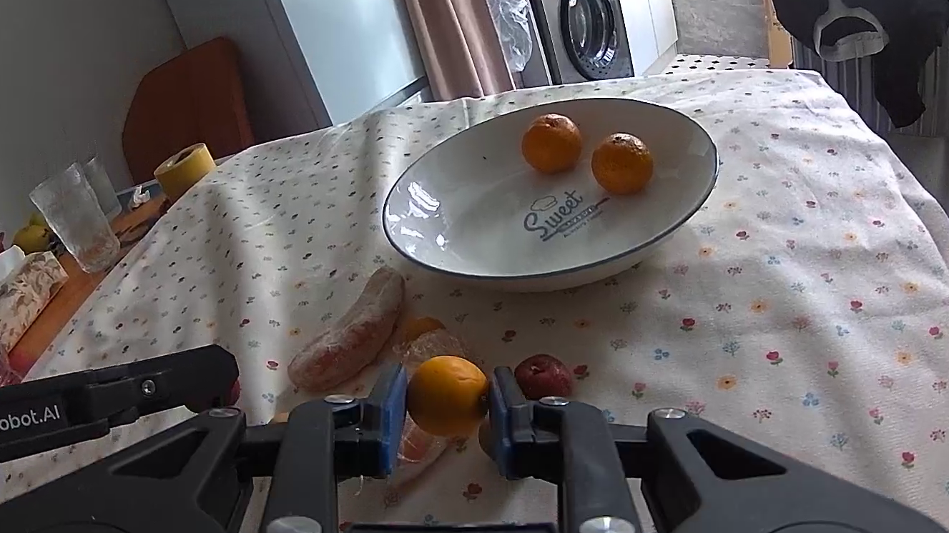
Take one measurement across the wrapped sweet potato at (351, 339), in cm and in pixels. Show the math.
Physical span ~ 8.2 cm
Edges: (304, 390), (404, 284)
Span in pixels = sqrt((404 - 304)**2 + (390 - 284)**2) = 146 px
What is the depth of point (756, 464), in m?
0.068
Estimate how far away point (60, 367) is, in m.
0.355
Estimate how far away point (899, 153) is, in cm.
71.4
